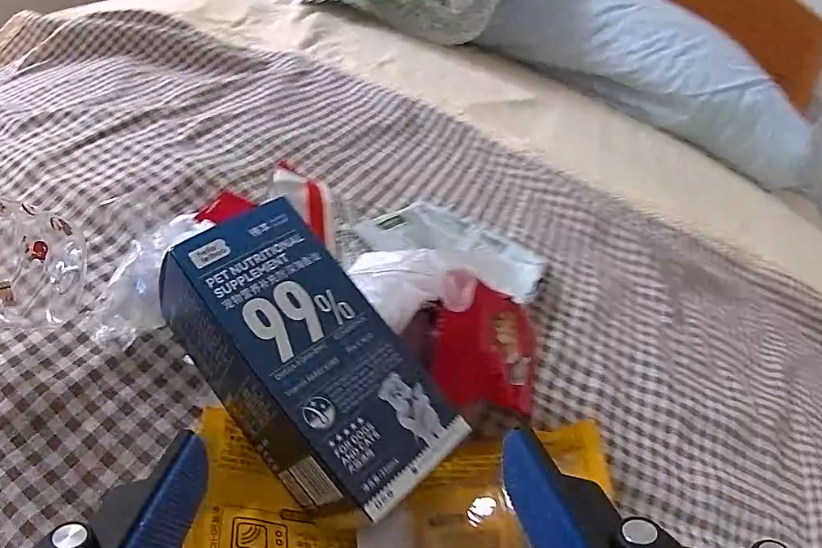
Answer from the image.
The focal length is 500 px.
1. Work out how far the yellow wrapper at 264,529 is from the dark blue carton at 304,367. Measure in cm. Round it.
9 cm
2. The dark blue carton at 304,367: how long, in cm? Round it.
13 cm
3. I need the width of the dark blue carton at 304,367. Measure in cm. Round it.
8 cm
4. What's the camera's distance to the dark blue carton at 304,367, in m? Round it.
0.19 m
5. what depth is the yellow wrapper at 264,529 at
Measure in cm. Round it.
21 cm
